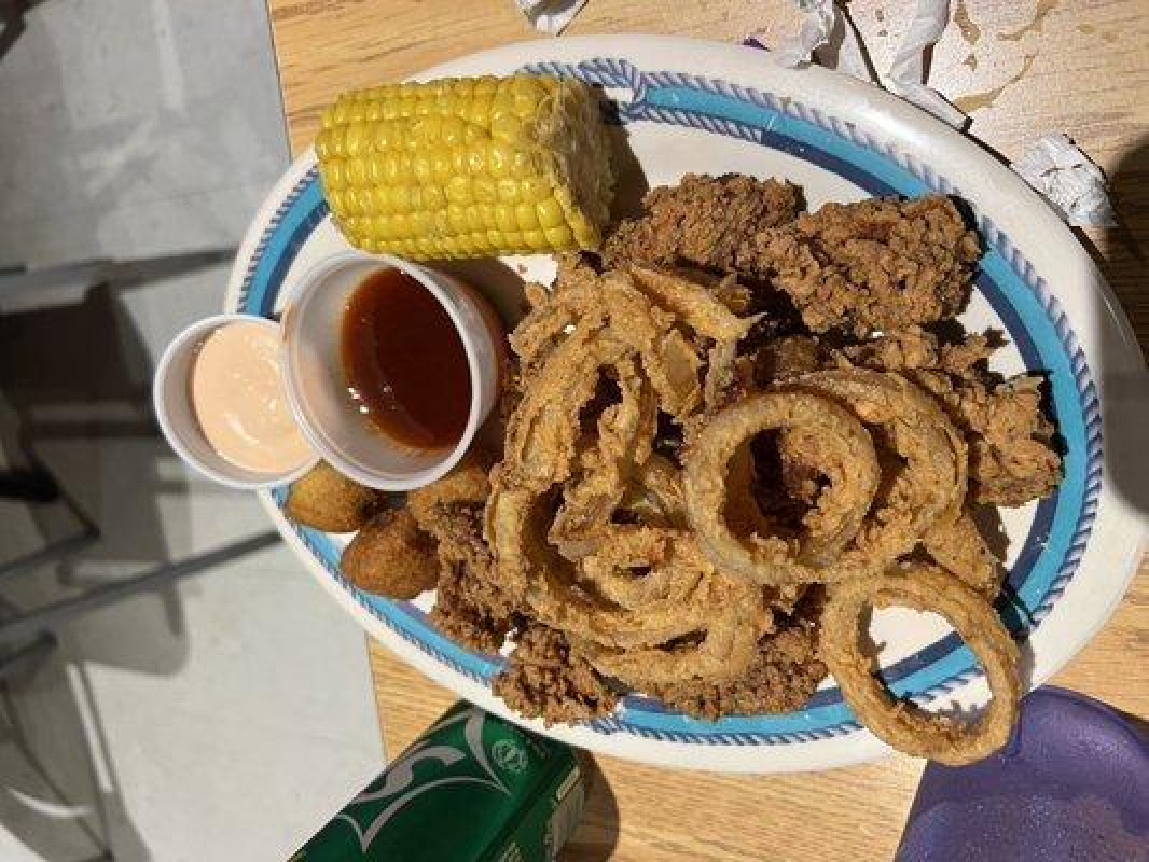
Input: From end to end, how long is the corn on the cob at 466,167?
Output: 0.093 m
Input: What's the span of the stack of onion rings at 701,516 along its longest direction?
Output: 0.174 m
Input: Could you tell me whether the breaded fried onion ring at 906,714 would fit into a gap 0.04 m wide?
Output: Nope
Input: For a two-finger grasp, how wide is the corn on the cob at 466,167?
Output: 0.057 m
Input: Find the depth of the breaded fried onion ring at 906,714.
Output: 0.546 m
